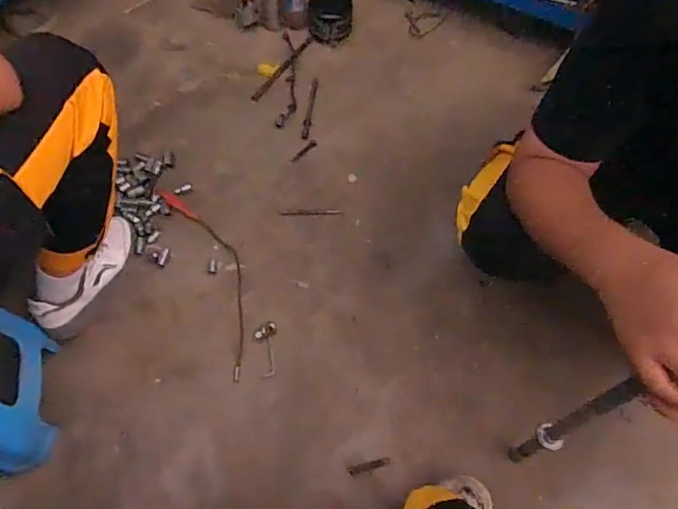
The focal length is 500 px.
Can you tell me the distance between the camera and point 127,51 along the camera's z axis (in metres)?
1.49

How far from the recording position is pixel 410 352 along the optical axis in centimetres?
105.0

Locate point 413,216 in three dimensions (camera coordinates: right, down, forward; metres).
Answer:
(0.172, -0.086, 1.163)

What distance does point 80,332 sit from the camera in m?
0.99

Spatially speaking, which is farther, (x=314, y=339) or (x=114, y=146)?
(x=314, y=339)

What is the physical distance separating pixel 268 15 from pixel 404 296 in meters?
0.95

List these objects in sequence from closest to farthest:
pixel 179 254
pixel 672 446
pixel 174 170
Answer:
1. pixel 672 446
2. pixel 179 254
3. pixel 174 170

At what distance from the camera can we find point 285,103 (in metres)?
1.37

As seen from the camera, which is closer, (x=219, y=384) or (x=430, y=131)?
(x=219, y=384)

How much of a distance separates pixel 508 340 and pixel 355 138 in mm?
648

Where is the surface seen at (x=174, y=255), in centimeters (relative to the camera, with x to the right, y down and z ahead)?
(-37.4, 0.3, 110.6)

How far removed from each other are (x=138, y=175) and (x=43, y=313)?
42.4 cm

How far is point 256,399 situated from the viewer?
94.8cm

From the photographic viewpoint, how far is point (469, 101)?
4.341 ft

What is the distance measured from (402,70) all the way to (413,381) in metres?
0.88

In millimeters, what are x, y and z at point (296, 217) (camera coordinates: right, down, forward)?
(-104, -87, 1182)

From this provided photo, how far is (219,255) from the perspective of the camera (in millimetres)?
1108

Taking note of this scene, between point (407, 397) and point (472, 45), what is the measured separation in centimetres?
103.4

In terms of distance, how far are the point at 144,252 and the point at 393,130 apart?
702 millimetres

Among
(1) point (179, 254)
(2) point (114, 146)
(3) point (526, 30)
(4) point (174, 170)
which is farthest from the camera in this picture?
(3) point (526, 30)

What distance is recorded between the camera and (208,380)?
97.3 cm

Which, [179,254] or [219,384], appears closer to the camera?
[219,384]

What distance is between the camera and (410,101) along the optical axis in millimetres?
1367
